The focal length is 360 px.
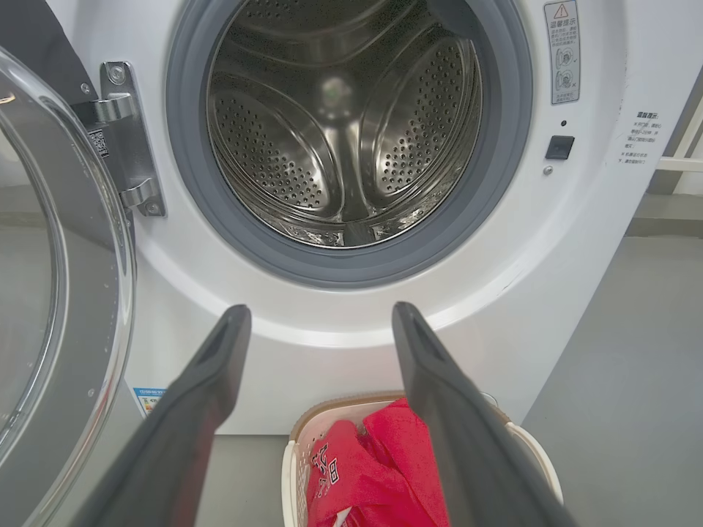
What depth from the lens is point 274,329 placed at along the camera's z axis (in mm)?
480

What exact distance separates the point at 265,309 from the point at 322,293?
81 mm

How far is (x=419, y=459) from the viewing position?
1.370 ft

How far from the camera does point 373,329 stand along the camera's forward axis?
1.566 feet

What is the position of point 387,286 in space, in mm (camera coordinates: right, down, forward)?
(44, 30, 454)

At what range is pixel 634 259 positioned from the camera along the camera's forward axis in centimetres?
127.3

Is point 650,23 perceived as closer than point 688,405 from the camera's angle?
Yes

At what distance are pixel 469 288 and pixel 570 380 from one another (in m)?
0.511

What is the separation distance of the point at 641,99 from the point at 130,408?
72.7 centimetres

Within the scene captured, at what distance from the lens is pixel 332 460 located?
0.421m

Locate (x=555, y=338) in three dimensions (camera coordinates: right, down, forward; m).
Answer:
(0.255, 0.095, 0.458)

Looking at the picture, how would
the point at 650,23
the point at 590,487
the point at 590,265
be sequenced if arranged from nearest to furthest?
1. the point at 650,23
2. the point at 590,265
3. the point at 590,487

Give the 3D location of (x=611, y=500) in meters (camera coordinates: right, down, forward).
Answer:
(0.422, 0.383, 0.569)

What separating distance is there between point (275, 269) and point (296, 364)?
0.157 metres

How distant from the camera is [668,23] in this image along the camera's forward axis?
11.42 inches

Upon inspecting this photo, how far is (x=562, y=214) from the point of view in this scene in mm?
393

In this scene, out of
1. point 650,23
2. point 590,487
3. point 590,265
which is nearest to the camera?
point 650,23

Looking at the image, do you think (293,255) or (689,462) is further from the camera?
(689,462)

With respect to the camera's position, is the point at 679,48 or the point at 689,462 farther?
the point at 689,462

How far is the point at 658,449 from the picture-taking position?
26.19 inches

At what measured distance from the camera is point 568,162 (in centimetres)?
36.7

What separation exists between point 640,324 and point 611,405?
14.65 inches

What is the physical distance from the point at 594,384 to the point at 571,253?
21.26 inches
